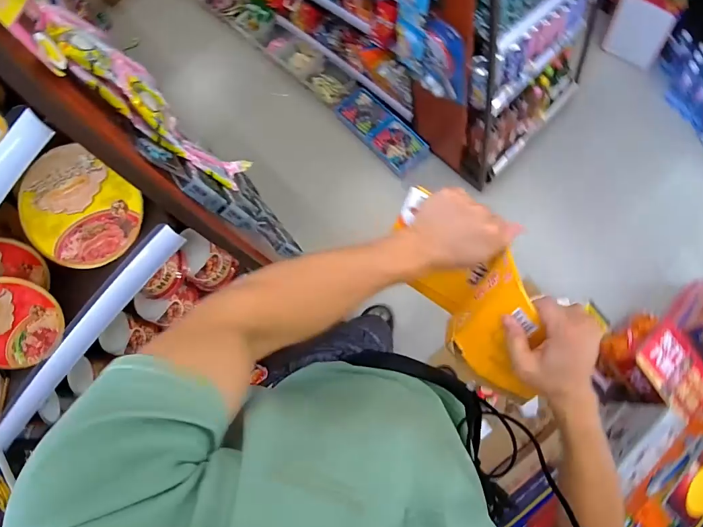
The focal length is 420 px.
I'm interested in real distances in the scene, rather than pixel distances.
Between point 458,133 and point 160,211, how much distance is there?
1.034 m

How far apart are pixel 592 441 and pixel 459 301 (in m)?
0.241

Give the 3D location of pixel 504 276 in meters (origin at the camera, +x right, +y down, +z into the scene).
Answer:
(0.166, 0.016, 0.435)

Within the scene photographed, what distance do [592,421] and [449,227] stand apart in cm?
26.1

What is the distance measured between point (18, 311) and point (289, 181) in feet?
3.983

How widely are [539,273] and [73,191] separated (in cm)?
148.6

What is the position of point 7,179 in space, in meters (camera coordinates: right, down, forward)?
(-0.356, -0.075, 0.314)

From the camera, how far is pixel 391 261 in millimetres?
435

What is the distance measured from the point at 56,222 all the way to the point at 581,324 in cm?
64.3

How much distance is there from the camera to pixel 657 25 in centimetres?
119.9

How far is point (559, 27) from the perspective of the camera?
1.038 metres

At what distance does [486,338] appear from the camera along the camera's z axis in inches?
17.31

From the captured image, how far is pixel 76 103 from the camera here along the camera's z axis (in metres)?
0.346

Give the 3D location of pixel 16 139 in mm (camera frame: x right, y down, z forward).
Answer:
(-335, -113, 302)

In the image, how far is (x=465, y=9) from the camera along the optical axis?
0.755 m

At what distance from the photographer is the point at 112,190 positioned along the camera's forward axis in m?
0.478

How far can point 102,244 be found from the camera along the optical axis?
504 mm

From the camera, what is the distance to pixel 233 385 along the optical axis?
296 millimetres
